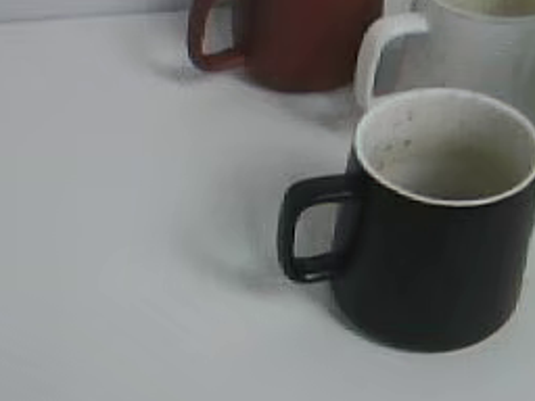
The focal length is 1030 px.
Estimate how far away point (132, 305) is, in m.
0.499
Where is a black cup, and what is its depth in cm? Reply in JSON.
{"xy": [442, 220], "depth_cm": 42.3}
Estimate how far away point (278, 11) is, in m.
0.579
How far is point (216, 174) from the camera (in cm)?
56.7
